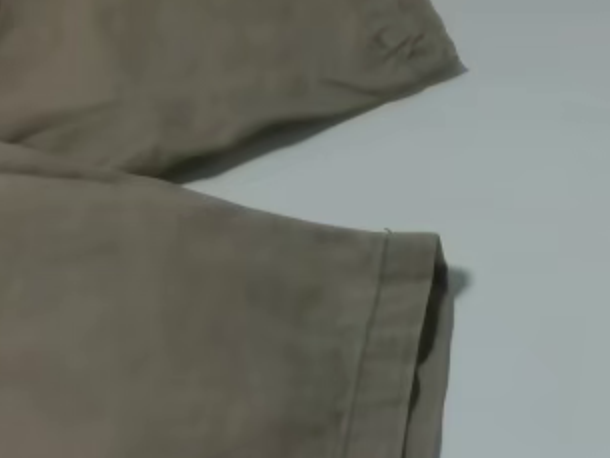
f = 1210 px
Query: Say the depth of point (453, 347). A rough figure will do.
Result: Roughly 45 cm.
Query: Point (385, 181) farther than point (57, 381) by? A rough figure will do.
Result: Roughly 8 cm.
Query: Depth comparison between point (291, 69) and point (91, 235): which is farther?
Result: Point (291, 69).
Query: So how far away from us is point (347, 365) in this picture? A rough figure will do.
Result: Roughly 43 cm.
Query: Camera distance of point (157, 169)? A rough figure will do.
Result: Roughly 51 cm.
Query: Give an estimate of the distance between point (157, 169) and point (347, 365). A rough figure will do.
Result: Roughly 13 cm.
